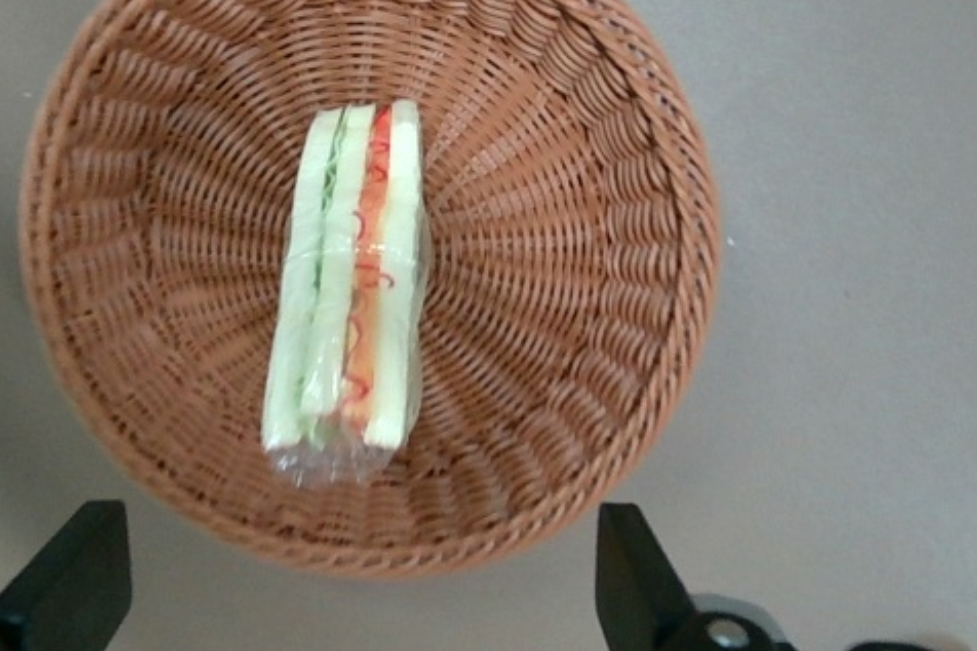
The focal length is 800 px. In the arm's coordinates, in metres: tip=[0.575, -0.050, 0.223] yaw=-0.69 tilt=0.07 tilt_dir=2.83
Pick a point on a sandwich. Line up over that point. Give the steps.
Sandwich: at (354, 296)
Going straight down, the gripper lands at: (418, 327)
Offset right in the image ≈ -0.023 m
Offset up in the image ≈ 0.014 m
Image right, in the arm's axes = (cos(yaw), sin(yaw)) = (cos(-0.69), sin(-0.69)) = (0.771, -0.637)
Image up, in the arm's axes = (-sin(yaw), cos(yaw)) = (0.637, 0.771)
Move = offset right × image right + offset up × image up = -0.023 × (0.771, -0.637) + 0.014 × (0.637, 0.771) = (-0.009, 0.025) m
New position = tip + move = (0.575, -0.050) + (-0.009, 0.025) = (0.566, -0.025) m
Length of the move = √((-0.009)² + 0.025²) = 0.027 m
Lined up already (within 0.02 m)? 0.027 ≥ 0.02, so no
